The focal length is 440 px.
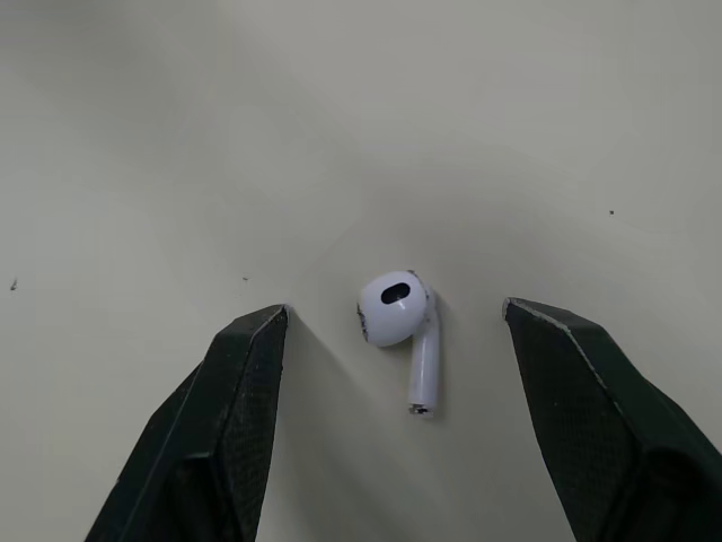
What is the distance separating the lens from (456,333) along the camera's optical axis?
10.6 centimetres

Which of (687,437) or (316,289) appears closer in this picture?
(687,437)

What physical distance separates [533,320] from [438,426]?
0.033 m

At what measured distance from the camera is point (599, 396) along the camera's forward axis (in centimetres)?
6.4

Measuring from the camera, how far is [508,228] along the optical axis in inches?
4.44

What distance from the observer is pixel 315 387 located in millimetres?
103

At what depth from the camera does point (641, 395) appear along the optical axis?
63 millimetres

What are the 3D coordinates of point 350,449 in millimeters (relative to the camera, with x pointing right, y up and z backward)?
(-3, -40, -100)

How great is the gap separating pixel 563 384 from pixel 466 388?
0.104ft

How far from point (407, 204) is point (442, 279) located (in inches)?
0.83

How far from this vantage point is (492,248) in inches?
4.38

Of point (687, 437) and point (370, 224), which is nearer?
point (687, 437)

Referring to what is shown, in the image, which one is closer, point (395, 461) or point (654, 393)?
point (654, 393)

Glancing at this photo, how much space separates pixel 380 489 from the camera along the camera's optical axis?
0.098 metres

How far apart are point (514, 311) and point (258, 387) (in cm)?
6.0

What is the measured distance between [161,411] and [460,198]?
3.31 inches

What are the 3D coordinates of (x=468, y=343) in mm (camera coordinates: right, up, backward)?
(25, -17, -105)

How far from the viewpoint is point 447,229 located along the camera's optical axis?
0.112 meters

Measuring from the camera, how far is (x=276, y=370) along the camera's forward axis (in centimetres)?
9.5

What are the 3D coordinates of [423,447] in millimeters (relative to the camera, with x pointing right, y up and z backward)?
(14, -40, -100)

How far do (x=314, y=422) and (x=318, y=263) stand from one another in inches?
1.47
